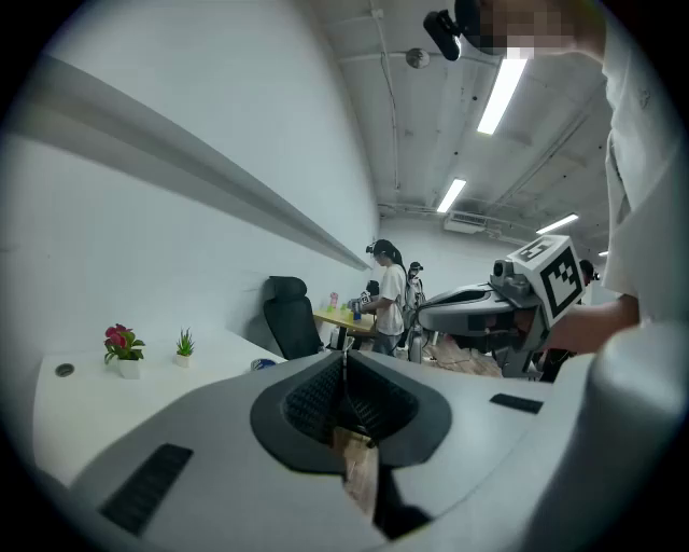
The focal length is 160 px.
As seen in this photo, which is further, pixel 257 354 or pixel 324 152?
pixel 324 152

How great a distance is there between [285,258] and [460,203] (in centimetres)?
412.0

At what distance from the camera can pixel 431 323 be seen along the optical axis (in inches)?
6.19

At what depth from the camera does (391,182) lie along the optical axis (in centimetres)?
292.7

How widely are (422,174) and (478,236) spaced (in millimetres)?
2671

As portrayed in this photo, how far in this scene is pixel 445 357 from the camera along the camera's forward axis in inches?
97.21

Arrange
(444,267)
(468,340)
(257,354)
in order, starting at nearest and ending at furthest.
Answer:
1. (468,340)
2. (257,354)
3. (444,267)

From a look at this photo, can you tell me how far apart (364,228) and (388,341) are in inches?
76.26

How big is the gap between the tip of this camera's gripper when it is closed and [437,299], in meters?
0.128

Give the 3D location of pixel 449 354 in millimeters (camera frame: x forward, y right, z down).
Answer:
(2601, 2017, 1541)

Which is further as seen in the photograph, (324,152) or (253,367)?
(324,152)

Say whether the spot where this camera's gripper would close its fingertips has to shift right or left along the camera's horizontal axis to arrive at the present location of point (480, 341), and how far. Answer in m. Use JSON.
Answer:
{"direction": "right", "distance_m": 0.167}

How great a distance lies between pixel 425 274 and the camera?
161.98 inches

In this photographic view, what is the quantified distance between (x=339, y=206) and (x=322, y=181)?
403 millimetres

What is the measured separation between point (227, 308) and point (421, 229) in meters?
4.643

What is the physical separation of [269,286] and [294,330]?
1.069 ft

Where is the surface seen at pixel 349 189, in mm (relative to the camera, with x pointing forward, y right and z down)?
(1669, 62, -927)

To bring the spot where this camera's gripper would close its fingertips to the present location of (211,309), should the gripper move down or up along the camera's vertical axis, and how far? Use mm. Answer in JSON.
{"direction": "down", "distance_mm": 116}

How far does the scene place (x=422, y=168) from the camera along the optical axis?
2451mm

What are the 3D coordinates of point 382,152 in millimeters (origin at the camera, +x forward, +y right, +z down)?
(2202, 619, -1924)

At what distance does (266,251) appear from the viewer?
919mm

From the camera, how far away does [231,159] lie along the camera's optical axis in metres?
0.439

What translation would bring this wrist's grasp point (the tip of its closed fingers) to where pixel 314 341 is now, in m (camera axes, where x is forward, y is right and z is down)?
(1.016, -0.218, 0.441)

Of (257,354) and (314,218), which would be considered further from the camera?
(314,218)

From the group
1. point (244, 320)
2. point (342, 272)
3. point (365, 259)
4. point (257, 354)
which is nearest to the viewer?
point (257, 354)

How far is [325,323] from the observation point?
2.145 meters

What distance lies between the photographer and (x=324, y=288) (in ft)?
6.160
